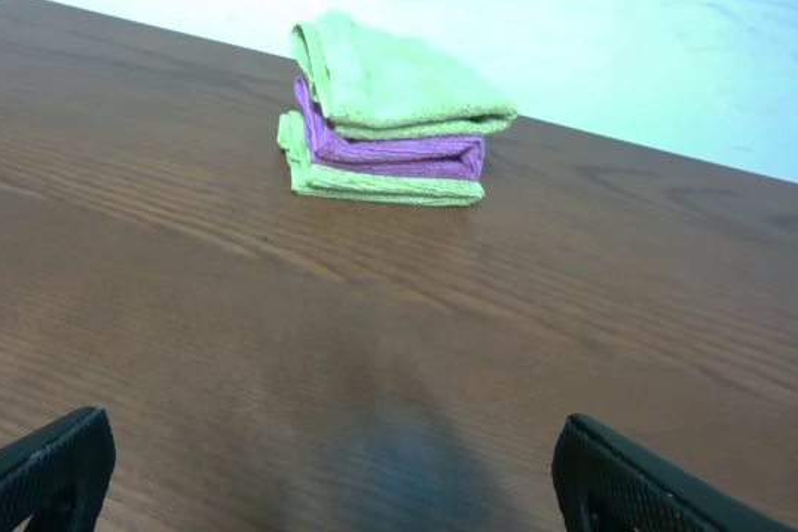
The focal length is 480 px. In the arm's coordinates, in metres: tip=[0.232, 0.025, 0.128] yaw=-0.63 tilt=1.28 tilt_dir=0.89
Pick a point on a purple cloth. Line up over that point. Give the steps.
Purple cloth: at (388, 146)
Where the gripper would land: below the image
Error right in the image ≈ 0.058 m
Error up in the image ≈ 0.280 m
Image right, in the arm's axes = (cos(yaw), sin(yaw)) = (cos(-0.63), sin(-0.63)) = (0.808, -0.589)
Image up, in the arm's axes = (-sin(yaw), cos(yaw)) = (0.589, 0.808)
Move = error right × image right + error up × image up = 0.058 × (0.808, -0.589) + 0.280 × (0.589, 0.808) = (0.212, 0.192) m
New position = tip + move = (0.232, 0.025) + (0.212, 0.192) = (0.444, 0.217) m
Distance to move = √(0.212² + 0.192²) = 0.286 m
Lined up before moving (within 0.02 m)? 0.286 ≥ 0.02, so no
